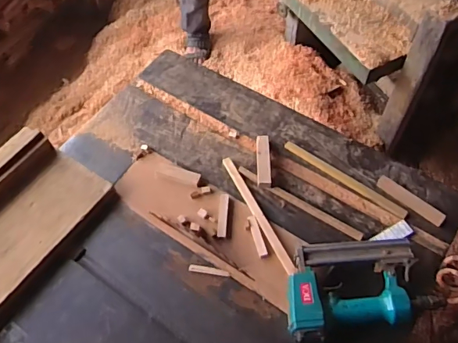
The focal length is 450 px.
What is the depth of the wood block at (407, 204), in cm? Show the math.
Endpoints: (377, 180), (443, 223)
Physical size ≈ 15.0 cm
Apparent size = sqrt((443 - 377)^2 + (223 - 180)^2) = 79 px
Depth = focal length * physical size / apparent size = 450 * 15.0 / 79 = 85.4 cm
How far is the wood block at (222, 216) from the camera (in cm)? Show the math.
Endpoints: (224, 193), (221, 238)
Physical size ≈ 8.7 cm
Apparent size = sqrt((224 - 221)^2 + (238 - 193)^2) = 45 px
Depth = focal length * physical size / apparent size = 450 * 8.7 / 45 = 87.0 cm
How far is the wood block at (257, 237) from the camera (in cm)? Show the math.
Endpoints: (249, 216), (264, 257)
Physical size ≈ 8.2 cm
Apparent size = sqrt((264 - 249)^2 + (257 - 216)^2) = 44 px
Depth = focal length * physical size / apparent size = 450 * 8.2 / 44 = 83.9 cm
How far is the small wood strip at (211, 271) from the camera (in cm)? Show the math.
Endpoints: (188, 267), (229, 274)
Physical size ≈ 7.5 cm
Apparent size = sqrt((229 - 188)^2 + (274 - 267)^2) = 42 px
Depth = focal length * physical size / apparent size = 450 * 7.5 / 42 = 80.4 cm
